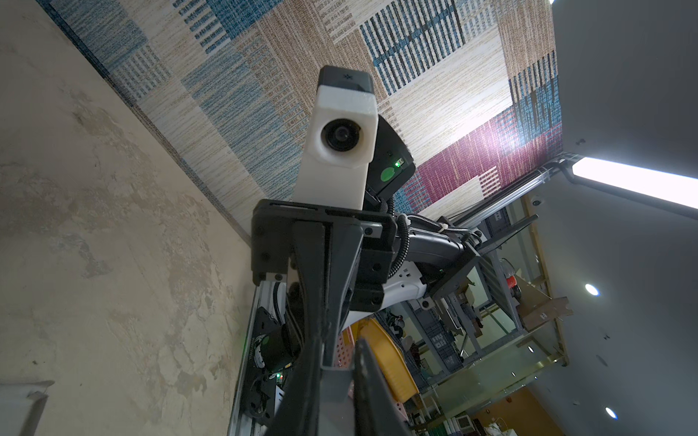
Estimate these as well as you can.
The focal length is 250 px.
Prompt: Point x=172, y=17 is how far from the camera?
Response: around 47.9 centimetres

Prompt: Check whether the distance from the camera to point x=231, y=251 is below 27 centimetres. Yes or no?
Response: no

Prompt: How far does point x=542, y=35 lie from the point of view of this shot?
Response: around 61.7 centimetres

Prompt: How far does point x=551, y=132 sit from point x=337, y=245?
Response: around 87.3 centimetres

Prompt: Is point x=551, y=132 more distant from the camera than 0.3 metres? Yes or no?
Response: yes

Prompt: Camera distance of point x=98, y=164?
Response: around 34.7 centimetres

